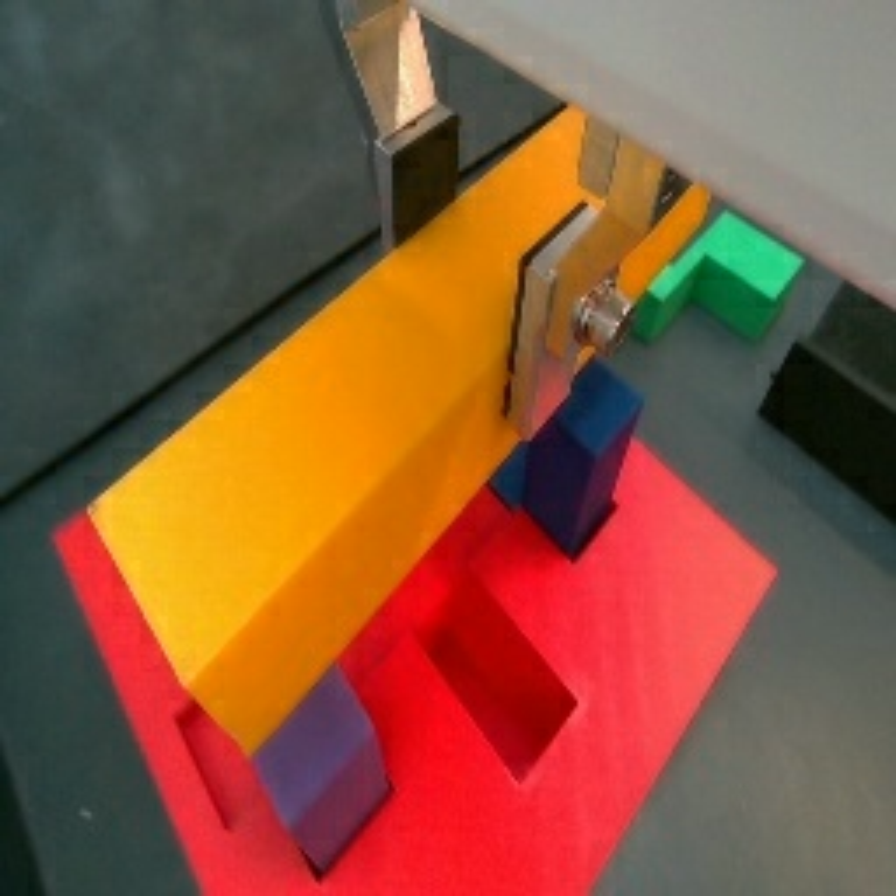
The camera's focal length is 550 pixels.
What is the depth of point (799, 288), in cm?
40.6
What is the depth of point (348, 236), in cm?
41.9
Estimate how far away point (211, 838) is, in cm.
19.1
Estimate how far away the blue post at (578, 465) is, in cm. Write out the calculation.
Real size ≈ 6.2 cm
Edges: (536, 523), (631, 394)
Size in pixels = √((631 - 536)² + (523 - 394)²) = 160 px
Depth = focal length × real size / size in pixels = 550 × 6.2 / 160 = 21.3 cm
